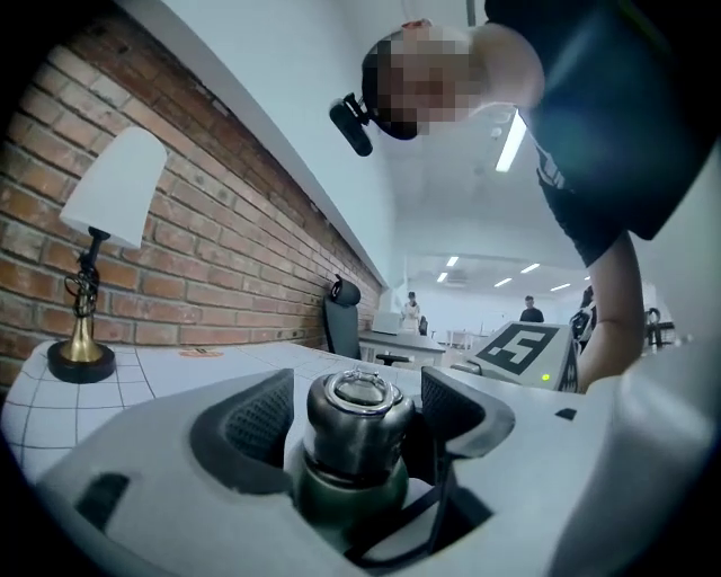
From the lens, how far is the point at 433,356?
1.130 metres

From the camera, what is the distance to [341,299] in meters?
1.014

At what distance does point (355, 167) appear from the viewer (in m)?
1.011

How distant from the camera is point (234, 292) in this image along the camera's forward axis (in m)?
0.479

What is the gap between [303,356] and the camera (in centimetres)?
55.2

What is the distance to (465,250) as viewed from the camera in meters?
2.615

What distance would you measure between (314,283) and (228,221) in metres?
0.573

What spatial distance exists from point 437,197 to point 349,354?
10.165 ft

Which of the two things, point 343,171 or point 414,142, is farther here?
point 414,142

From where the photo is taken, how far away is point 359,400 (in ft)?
0.276

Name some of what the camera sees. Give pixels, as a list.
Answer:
- lamp (107,224)
- brick wall (202,259)

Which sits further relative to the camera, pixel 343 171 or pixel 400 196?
pixel 400 196

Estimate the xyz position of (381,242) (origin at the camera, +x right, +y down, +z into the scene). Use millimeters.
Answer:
(247, -531, 1962)

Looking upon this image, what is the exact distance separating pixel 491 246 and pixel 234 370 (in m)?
3.436

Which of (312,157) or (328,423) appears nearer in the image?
(328,423)

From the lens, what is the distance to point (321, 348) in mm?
1076

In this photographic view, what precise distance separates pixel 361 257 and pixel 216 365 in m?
1.342

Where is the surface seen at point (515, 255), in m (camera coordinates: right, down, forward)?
(2.629, -0.550, 2.265)
